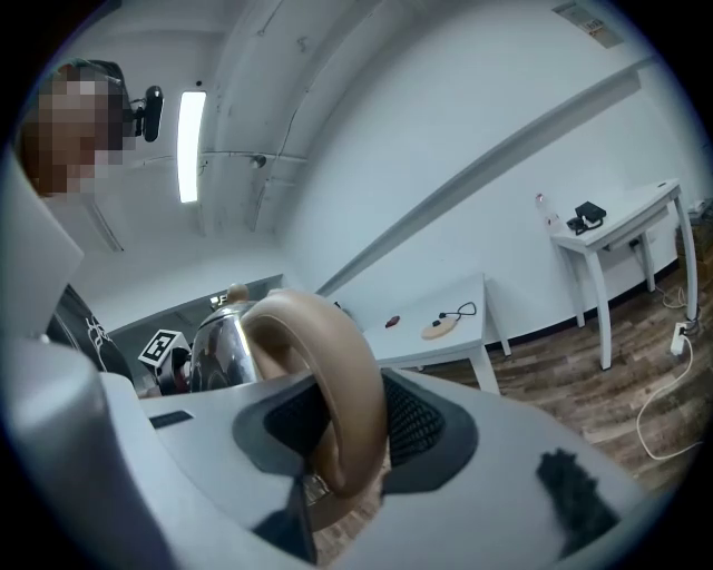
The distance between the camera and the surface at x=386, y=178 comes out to 1.4 m.
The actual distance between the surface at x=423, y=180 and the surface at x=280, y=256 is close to 2.7 m.
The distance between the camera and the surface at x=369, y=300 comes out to 2.1 m.
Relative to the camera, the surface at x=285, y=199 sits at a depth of 2.6 m.
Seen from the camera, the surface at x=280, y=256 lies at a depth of 3.0 m.
